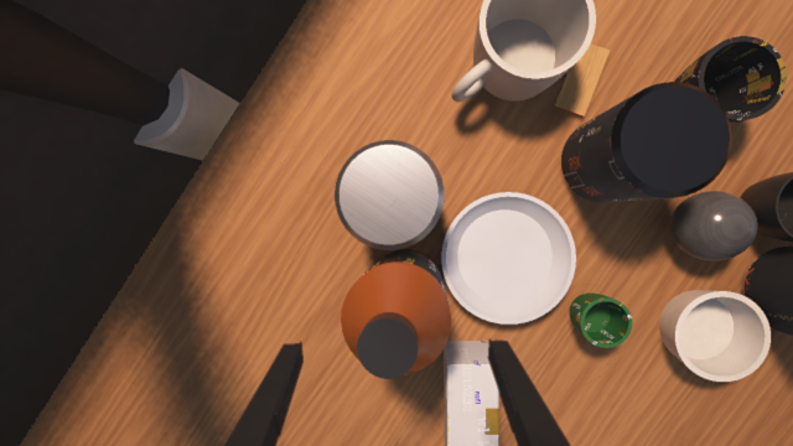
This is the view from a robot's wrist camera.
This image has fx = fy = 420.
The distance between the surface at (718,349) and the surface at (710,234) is 119 mm.
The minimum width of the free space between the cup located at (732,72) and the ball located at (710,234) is 52 mm.
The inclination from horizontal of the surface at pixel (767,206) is 88 deg.
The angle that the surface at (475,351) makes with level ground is 90 deg.
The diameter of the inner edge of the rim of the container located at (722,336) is 64 mm.
